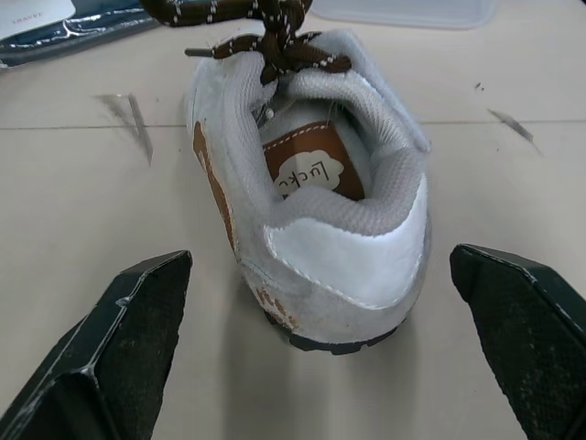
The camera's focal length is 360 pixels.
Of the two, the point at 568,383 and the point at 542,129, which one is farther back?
The point at 542,129.
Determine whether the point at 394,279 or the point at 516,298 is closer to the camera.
The point at 516,298.
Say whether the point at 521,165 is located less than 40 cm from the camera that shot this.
Yes.
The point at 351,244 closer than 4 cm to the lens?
No.
